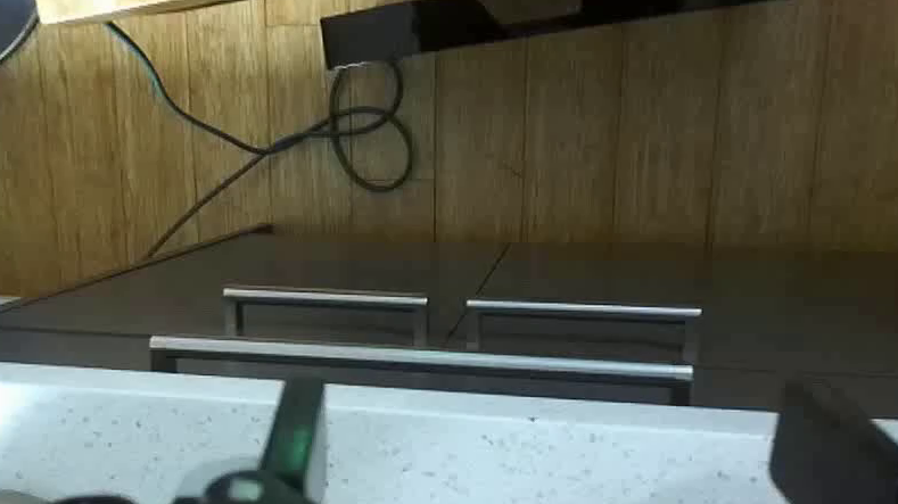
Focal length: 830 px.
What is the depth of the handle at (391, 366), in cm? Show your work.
Physical span ≈ 32.4 cm
Edge pixels: (151, 351), (690, 385)
Span in pixels = √((690 - 151)² + (385 - 351)²) = 540 px
Distance from the camera = focal length · physical span / span in pixels = 830 · 32.4 / 540 = 49.8 cm
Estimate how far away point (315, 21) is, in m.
1.329
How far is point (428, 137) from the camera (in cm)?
133.4
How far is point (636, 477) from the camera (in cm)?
41.2
